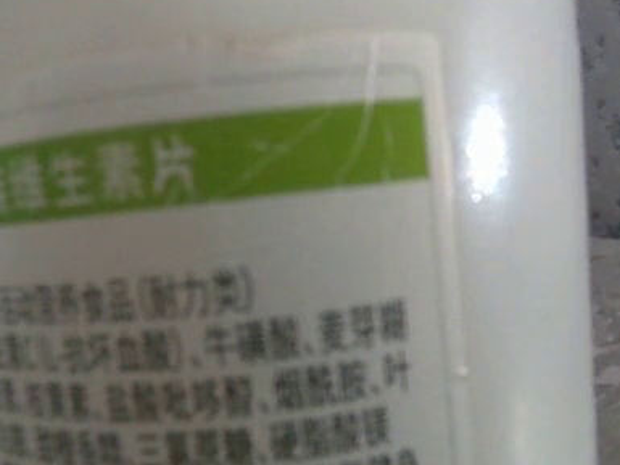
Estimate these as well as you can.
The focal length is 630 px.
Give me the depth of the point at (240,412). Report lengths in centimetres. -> 4.2 cm.
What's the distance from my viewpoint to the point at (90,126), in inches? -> 1.7 in.
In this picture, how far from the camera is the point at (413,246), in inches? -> 1.7 in.
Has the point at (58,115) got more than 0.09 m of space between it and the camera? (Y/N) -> N.
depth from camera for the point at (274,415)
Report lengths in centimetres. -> 4.2 cm.
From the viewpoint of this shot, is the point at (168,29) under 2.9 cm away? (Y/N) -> N.
